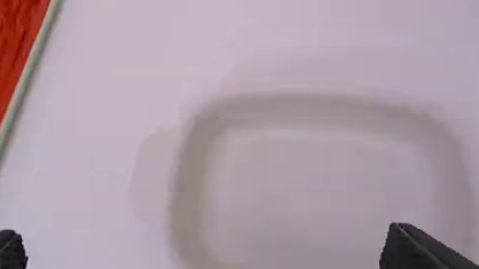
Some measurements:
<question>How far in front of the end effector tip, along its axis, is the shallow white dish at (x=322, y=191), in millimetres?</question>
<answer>179</answer>
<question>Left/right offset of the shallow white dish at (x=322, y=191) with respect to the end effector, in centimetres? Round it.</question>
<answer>8 right</answer>
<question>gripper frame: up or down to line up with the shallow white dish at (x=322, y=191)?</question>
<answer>down</answer>
